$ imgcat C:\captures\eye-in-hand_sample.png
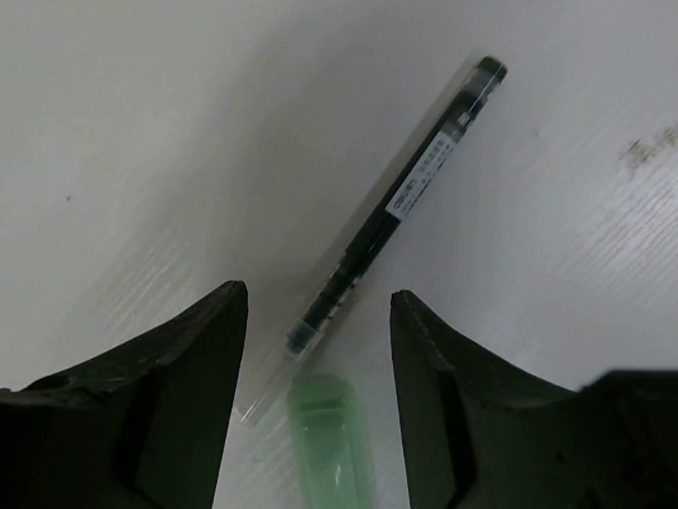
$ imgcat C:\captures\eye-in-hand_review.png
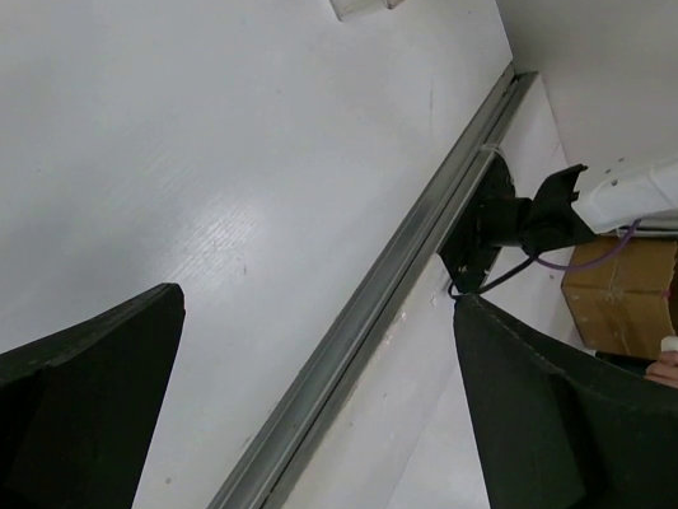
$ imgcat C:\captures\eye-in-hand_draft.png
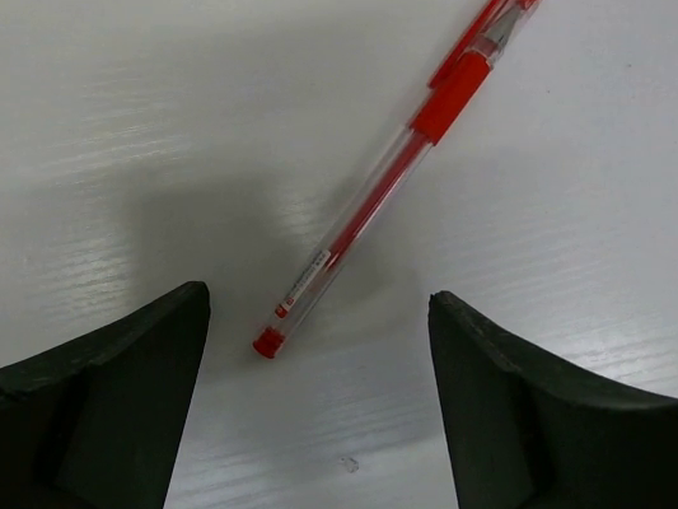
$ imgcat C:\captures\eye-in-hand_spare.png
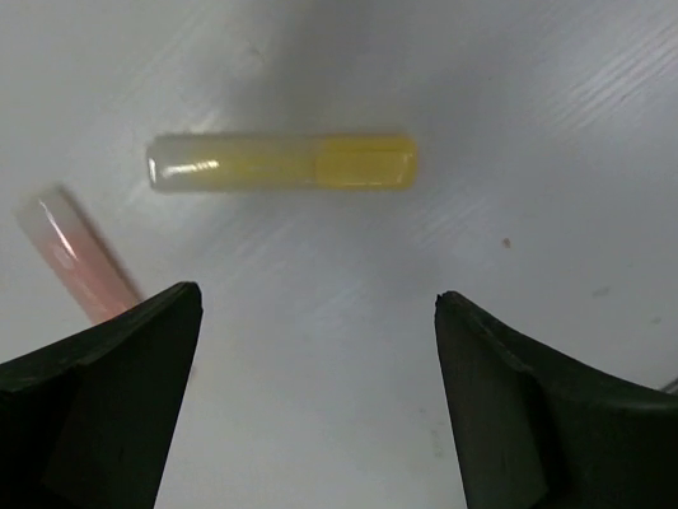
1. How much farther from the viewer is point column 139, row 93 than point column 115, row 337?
About 111 millimeters further away.
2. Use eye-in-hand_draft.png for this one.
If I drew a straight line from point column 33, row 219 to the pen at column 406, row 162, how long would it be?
Roughly 113 millimeters in a straight line.
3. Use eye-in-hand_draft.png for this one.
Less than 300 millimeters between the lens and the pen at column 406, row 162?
Yes
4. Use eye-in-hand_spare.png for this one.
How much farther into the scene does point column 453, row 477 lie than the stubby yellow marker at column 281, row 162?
Something like 93 millimeters.
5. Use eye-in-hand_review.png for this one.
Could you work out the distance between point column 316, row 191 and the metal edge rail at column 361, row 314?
That's roughly 136 millimeters.
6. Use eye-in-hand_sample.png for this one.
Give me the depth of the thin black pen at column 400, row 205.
The camera is 163 millimeters from the thin black pen at column 400, row 205.
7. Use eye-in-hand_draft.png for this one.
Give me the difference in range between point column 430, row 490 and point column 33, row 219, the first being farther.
The gap is 37 millimeters.
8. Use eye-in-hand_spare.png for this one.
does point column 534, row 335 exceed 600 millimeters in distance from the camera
No
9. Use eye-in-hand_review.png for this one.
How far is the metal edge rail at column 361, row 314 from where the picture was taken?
Maybe 502 millimeters.
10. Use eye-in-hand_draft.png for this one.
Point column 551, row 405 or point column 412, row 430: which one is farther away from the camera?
It's point column 412, row 430.
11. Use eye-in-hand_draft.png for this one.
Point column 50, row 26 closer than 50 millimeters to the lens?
No
